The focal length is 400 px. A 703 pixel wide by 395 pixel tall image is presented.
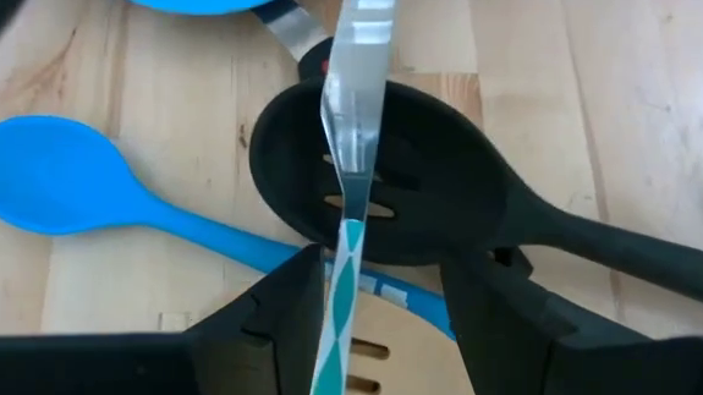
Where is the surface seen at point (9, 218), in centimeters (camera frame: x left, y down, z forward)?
(12.4, 0.8, 14.2)

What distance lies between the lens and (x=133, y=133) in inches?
6.46

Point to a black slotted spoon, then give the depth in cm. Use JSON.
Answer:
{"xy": [384, 195], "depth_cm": 13.6}

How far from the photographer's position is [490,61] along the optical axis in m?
0.176

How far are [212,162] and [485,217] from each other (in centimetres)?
10.8

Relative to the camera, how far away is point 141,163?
0.161 m

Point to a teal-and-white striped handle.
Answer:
(339, 289)

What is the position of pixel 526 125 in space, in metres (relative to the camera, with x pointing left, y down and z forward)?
(-0.075, -0.031, 0.169)

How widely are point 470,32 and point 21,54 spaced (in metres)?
0.199

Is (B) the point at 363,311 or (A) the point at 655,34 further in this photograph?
(A) the point at 655,34

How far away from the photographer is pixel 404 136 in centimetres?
13.2

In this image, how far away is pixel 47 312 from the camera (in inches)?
5.81

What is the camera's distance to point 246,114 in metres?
0.167

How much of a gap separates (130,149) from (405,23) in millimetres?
131

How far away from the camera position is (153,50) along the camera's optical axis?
0.567 ft

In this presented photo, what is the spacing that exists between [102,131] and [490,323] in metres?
0.166

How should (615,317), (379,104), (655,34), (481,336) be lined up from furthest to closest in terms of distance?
(655,34)
(615,317)
(379,104)
(481,336)

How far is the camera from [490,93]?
172 millimetres

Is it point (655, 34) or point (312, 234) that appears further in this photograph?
point (655, 34)
